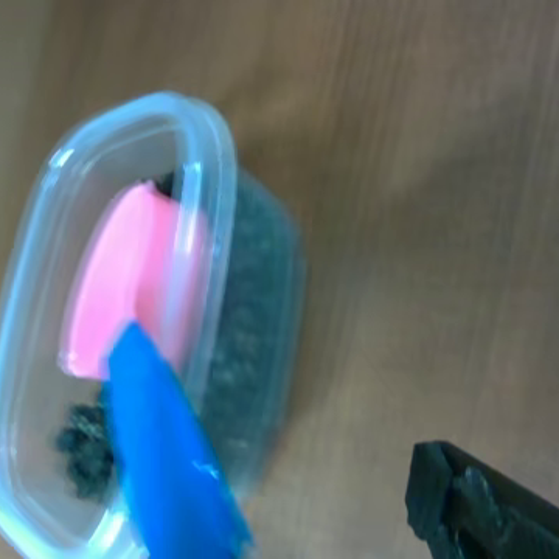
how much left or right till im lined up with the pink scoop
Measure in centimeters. left by 3.3
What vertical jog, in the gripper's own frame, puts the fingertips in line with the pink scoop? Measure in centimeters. up by 0.1
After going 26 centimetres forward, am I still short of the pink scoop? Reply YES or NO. NO
